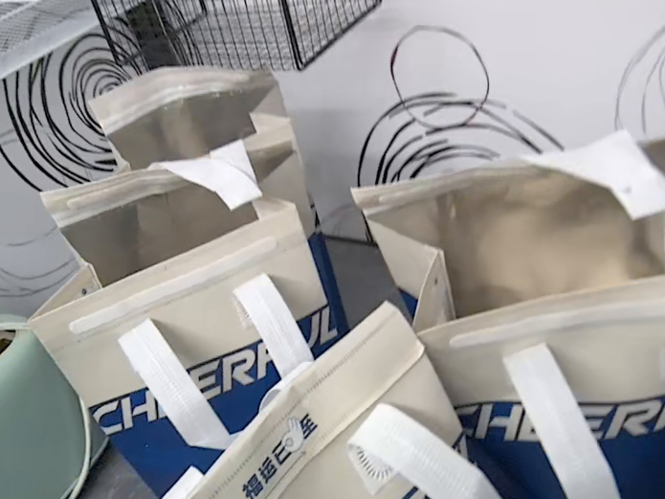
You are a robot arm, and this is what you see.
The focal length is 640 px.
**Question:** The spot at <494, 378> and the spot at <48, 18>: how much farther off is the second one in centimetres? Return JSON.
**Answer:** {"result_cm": 35.9}

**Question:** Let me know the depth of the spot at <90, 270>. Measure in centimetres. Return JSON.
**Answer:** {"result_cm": 46.5}

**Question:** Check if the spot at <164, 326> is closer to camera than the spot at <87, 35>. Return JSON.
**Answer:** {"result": true}

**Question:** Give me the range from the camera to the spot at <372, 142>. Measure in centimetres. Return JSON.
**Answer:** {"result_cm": 85.0}

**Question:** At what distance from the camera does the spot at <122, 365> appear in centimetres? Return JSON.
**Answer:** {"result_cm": 46.2}

